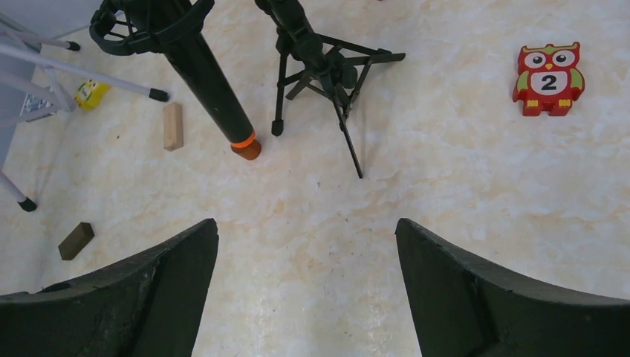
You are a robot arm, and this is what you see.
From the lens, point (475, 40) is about 36 cm away.
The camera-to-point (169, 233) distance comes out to 45 cm.
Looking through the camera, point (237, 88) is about 48 cm away.
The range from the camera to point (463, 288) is 8 cm.
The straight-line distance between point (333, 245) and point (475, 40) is 28 cm.
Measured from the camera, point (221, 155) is 46 cm away.
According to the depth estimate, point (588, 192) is 28 cm from the camera.
